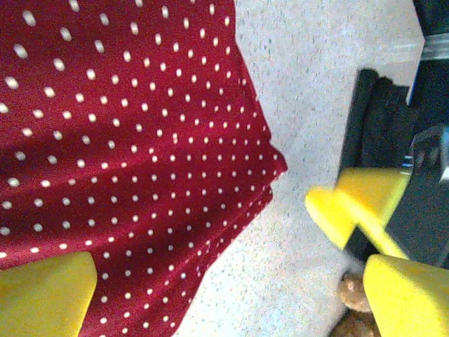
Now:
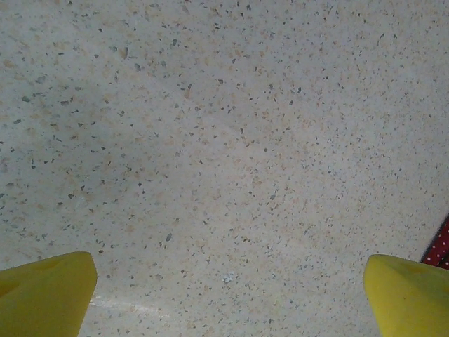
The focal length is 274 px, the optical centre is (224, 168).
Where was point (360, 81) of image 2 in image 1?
out of view
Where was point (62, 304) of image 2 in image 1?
on the gripper
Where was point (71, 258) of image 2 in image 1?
on the gripper
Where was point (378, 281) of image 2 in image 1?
on the gripper
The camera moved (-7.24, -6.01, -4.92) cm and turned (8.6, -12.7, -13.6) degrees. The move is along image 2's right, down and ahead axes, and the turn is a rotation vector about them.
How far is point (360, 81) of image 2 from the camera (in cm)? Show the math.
Same point in image 1: out of view, so can't triangulate
Depth ~ 23.3 cm
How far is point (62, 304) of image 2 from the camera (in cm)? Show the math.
Same point in image 1: it moves with the camera, so can't triangulate
Depth ~ 7.8 cm
